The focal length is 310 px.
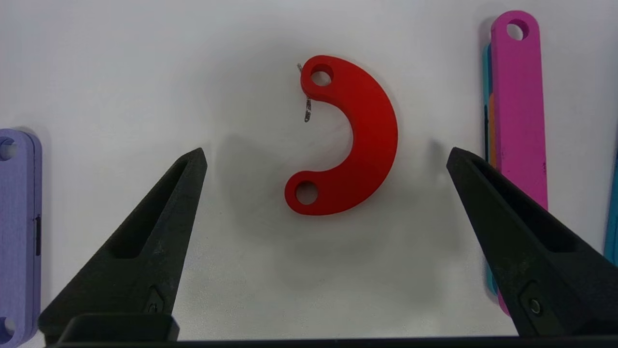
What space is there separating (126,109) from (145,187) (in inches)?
1.44

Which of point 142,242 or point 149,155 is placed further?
point 149,155

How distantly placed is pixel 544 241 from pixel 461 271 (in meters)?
0.060

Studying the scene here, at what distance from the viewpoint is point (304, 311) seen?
131 millimetres

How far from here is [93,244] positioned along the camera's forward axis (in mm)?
132

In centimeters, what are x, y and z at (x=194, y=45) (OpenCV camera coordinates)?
(-5.1, -5.8, 14.3)

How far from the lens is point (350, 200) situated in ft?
0.425

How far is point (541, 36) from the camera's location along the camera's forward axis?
0.483 feet

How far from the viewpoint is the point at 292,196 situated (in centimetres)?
12.9

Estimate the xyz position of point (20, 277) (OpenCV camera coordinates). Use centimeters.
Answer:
(-11.4, 4.2, 12.3)

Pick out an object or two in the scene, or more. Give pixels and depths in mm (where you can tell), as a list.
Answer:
- red half-ring [374, 137]
- pink strip [519, 121]: 129 mm

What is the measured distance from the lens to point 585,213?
0.454 feet

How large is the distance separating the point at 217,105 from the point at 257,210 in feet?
0.167

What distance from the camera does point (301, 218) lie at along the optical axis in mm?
135

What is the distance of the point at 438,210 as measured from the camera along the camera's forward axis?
0.137m

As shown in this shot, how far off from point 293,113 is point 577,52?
13.8 centimetres

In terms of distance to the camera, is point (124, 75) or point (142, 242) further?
point (124, 75)
